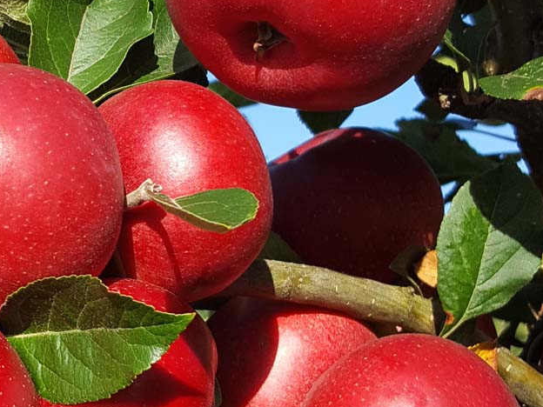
What distance is the dark green leaf at (x=85, y=337) from the camera at in mm? -> 365 millimeters
Any idea how wide the dark green leaf at (x=85, y=337) is in mm? -> 42 millimeters
